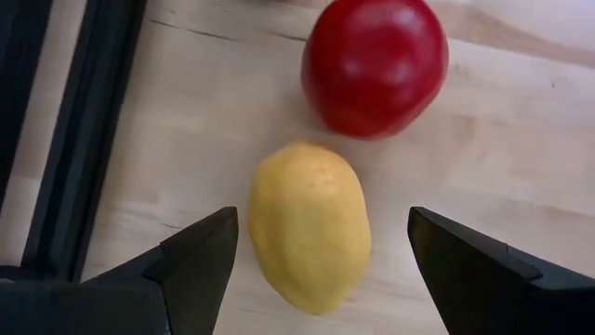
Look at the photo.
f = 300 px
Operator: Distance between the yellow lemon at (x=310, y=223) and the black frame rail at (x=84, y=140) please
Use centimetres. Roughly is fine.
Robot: 14 centimeters.
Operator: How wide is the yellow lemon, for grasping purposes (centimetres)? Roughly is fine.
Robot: 5 centimeters.
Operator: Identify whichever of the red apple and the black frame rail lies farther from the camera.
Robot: The black frame rail.
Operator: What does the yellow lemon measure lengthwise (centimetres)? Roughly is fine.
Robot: 8 centimeters.
